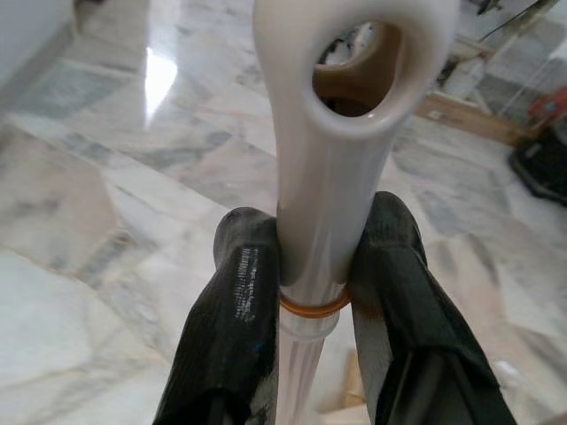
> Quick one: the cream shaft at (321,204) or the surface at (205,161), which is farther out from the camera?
surface at (205,161)
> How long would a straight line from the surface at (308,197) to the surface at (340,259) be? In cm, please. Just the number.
2.3
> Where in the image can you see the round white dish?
can't see any round white dish
